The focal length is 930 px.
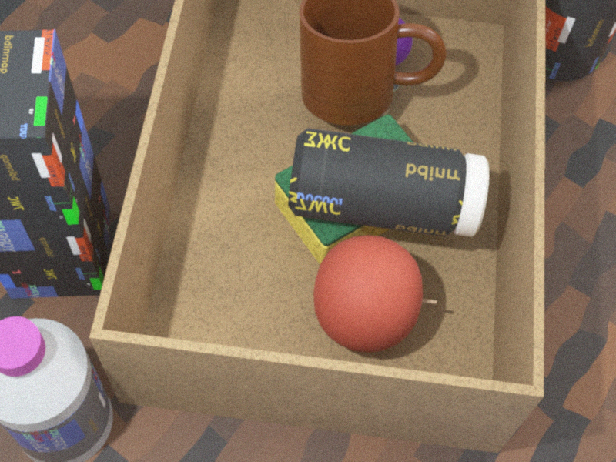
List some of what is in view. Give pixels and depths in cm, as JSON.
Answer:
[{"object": "box", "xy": [47, 176], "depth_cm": 52.9}, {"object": "mug", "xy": [359, 65], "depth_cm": 66.1}]

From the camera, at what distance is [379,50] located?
660 millimetres

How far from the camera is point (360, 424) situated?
61.2cm

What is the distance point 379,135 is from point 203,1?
0.179 meters

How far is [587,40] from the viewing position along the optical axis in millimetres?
728

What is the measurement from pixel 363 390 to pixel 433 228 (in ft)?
0.437

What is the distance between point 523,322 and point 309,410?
5.78 inches

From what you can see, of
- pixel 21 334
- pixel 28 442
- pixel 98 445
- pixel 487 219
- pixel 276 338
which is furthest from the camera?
pixel 487 219

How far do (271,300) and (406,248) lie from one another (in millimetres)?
110

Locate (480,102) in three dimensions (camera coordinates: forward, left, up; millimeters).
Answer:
(765, -142, 105)

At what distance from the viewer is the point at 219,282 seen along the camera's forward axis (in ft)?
2.230

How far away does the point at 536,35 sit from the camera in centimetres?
65.1

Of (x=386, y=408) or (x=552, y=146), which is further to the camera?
(x=552, y=146)

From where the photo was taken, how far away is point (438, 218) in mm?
620

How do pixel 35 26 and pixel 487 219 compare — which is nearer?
pixel 487 219

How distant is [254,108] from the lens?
0.754 metres

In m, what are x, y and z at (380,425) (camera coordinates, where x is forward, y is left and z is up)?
(0.609, -0.048, -0.127)

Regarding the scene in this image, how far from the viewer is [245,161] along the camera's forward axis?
73.0 centimetres
